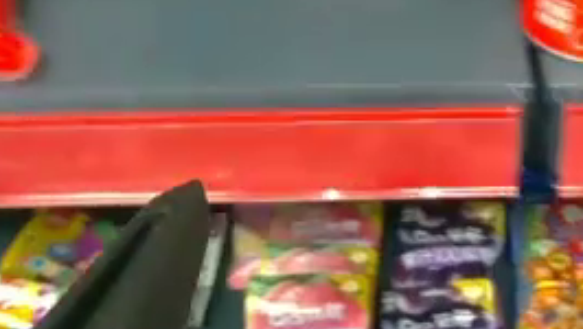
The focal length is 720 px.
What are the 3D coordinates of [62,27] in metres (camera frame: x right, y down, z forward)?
(-0.100, -0.060, 0.354)

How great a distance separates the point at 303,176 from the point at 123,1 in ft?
0.419

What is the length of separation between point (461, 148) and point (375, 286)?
0.423 meters

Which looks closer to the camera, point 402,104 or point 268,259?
point 402,104

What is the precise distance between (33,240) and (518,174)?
618 mm

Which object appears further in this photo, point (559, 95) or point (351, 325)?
point (351, 325)

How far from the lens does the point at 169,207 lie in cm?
11.9

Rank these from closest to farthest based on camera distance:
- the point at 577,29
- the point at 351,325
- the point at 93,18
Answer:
the point at 577,29, the point at 93,18, the point at 351,325

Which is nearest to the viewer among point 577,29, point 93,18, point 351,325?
point 577,29

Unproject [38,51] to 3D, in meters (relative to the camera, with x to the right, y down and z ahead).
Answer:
(-0.107, -0.047, 0.344)

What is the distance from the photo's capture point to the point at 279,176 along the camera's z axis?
30.8cm

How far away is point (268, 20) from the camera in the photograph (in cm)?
33.7

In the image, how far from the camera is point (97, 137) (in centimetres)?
31.7

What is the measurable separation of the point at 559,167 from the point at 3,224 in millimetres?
677

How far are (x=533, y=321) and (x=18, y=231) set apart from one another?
543mm

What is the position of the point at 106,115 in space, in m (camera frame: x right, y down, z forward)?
(-0.074, -0.019, 0.316)

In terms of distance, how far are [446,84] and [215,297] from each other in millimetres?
487

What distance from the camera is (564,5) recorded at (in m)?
0.279

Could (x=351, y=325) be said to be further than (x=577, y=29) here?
Yes

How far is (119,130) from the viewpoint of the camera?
1.029ft

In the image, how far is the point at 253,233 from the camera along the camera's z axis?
0.761 m

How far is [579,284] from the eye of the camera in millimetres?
630

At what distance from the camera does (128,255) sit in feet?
0.356
